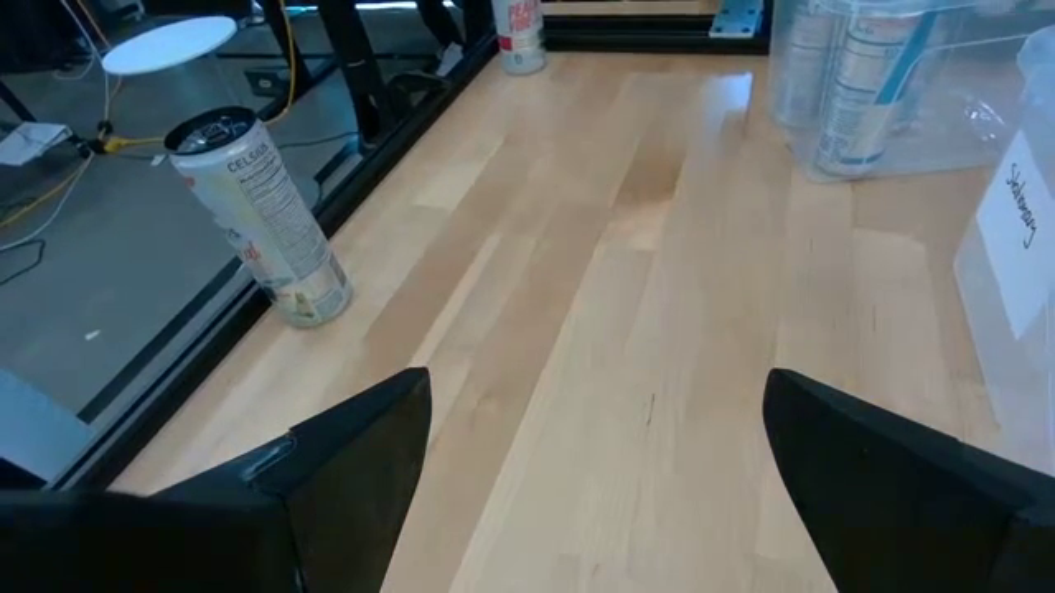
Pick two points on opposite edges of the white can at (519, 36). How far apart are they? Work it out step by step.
True size ≈ 5.2 cm
Edges: (498, 38), (541, 34)
Size in the image = √((541 − 498)² + (38 − 34)²) = 43 px
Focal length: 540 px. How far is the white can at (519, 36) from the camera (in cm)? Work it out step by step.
Distance = focal length × true size ÷ size in the image = 540 × 5.2 ÷ 43 = 65.3 cm
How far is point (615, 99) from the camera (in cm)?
59.2
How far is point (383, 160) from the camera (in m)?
0.551
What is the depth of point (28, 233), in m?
2.282
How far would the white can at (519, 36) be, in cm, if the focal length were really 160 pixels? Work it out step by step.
Distance = focal length × true size ÷ size in the image = 160 × 5.2 ÷ 43 = 19.3 cm
